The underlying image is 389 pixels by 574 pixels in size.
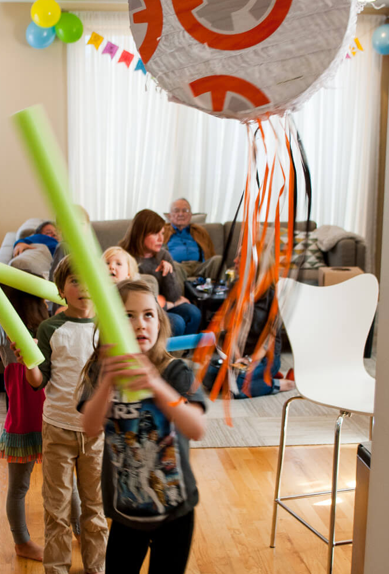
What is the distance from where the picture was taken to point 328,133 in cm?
654

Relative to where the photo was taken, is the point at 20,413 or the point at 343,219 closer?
the point at 20,413

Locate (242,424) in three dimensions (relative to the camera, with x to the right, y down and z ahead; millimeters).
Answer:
(234, 672, 3610)

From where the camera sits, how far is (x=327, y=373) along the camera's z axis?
2.46 metres

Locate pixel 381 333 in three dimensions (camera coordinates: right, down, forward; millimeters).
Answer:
(335, 83, 1319)

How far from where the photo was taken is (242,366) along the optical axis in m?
0.84

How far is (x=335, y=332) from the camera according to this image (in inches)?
99.5

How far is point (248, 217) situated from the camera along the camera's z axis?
712 millimetres

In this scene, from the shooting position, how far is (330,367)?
248cm

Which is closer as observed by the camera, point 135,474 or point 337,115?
point 135,474

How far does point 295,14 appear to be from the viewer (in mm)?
571

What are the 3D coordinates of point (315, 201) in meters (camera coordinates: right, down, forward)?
(1.09, -0.77, 6.54)

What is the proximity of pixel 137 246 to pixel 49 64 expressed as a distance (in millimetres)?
3196

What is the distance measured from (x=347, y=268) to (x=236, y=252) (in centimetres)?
446

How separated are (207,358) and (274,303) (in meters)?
0.09

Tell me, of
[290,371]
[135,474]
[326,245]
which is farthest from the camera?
[326,245]

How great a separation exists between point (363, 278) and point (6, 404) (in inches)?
84.8

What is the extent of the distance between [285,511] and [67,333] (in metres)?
1.22

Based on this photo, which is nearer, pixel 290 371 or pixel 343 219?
pixel 290 371

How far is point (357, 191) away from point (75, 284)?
5123mm

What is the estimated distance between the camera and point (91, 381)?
65.0 inches

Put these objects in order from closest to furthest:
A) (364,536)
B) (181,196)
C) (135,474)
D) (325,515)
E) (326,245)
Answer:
(135,474) < (364,536) < (325,515) < (326,245) < (181,196)

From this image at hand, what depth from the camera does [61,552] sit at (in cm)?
221
